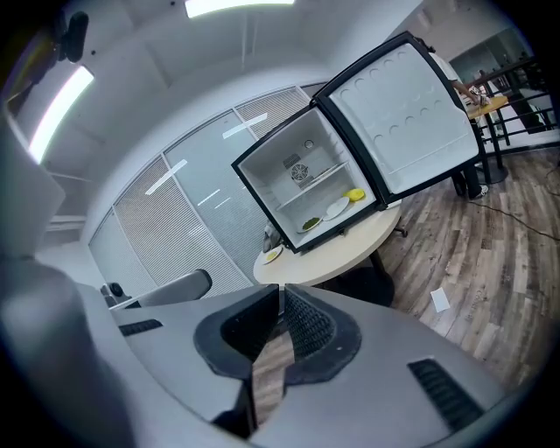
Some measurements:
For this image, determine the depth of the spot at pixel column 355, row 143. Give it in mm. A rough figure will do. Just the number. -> 353
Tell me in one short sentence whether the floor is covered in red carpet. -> No, the floor has a wood-plank look.
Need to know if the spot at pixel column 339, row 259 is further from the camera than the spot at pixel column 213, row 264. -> no
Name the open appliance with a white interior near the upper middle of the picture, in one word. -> Fridge
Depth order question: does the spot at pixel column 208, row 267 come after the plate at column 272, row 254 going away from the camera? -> yes
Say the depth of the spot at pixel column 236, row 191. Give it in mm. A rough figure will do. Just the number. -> 1501
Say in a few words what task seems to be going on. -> Loading or unloading a mini fridge
